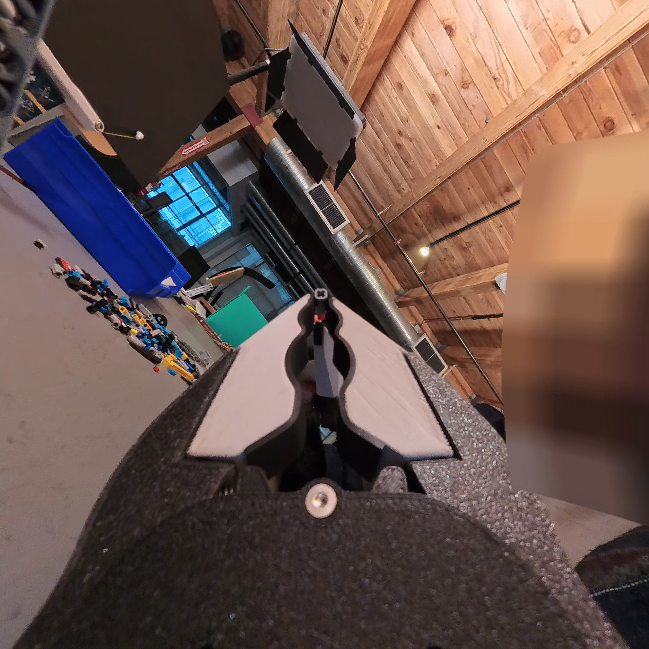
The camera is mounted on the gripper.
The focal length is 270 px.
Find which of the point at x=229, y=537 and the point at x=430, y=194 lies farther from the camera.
the point at x=430, y=194
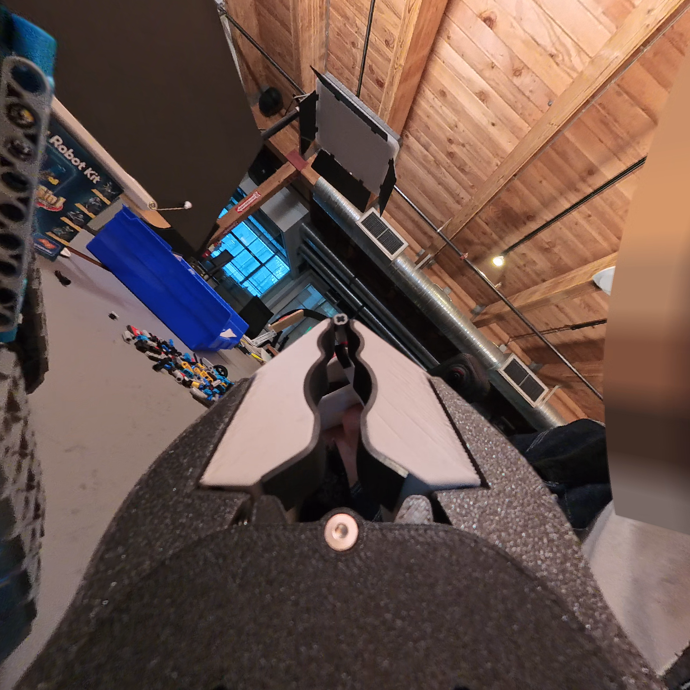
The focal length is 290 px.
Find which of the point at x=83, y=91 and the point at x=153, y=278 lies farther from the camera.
the point at x=153, y=278
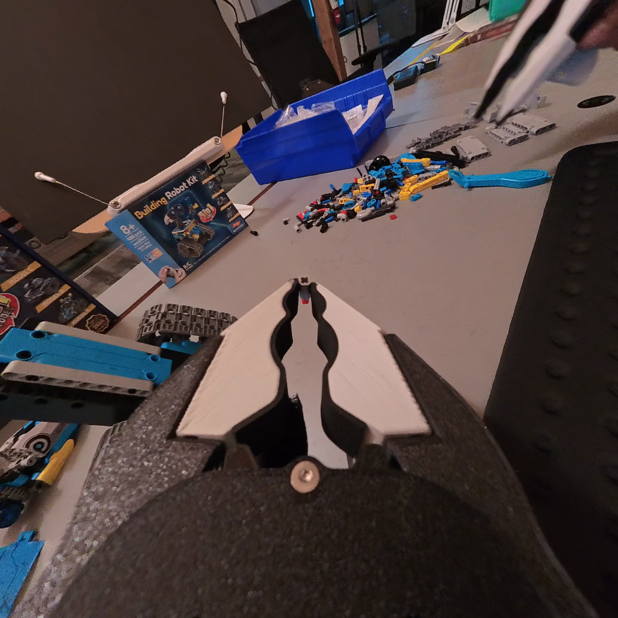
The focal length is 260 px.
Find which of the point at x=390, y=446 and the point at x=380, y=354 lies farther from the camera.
the point at x=380, y=354
